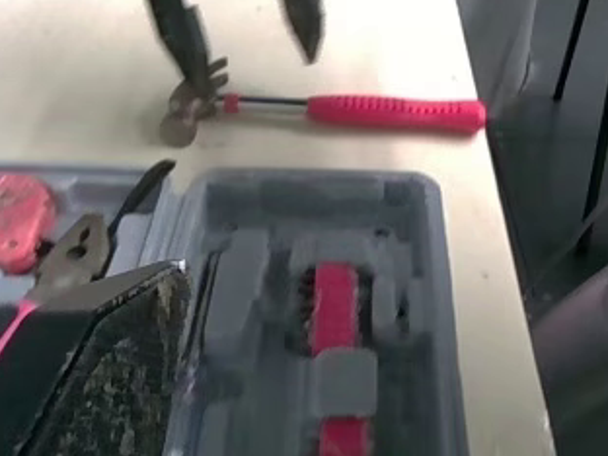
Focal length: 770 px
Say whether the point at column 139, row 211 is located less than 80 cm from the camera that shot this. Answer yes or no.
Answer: Yes
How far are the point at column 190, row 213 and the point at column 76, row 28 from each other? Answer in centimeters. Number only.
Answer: 22.1
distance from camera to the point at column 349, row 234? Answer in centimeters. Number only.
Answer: 33.2
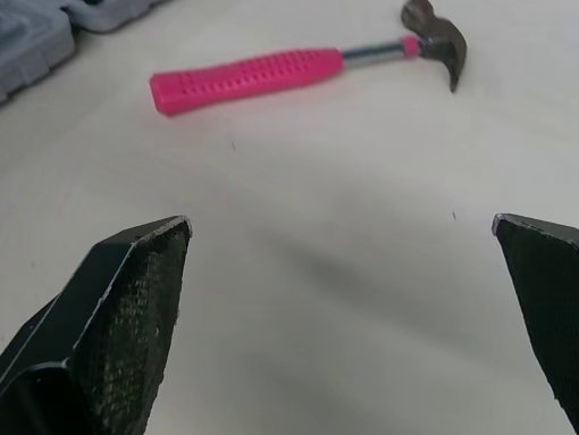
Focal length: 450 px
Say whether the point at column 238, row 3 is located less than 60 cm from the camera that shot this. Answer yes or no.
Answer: Yes
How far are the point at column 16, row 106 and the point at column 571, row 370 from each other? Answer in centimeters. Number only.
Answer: 24.0
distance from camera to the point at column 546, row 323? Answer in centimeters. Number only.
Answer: 8.0
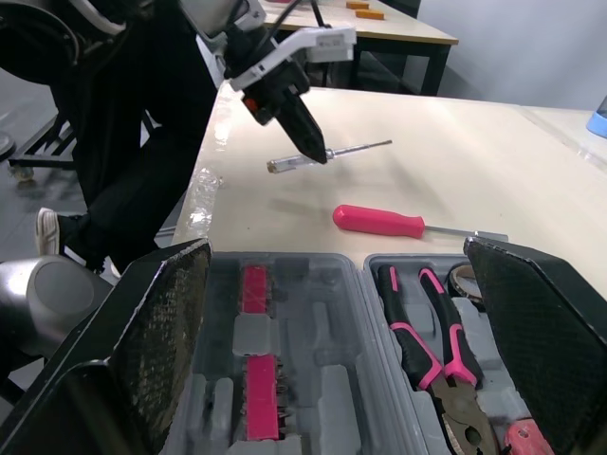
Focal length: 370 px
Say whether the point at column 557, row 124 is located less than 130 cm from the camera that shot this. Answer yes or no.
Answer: Yes
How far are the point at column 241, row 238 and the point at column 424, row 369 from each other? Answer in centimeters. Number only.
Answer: 18.4
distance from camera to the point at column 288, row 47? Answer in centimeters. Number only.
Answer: 31.2
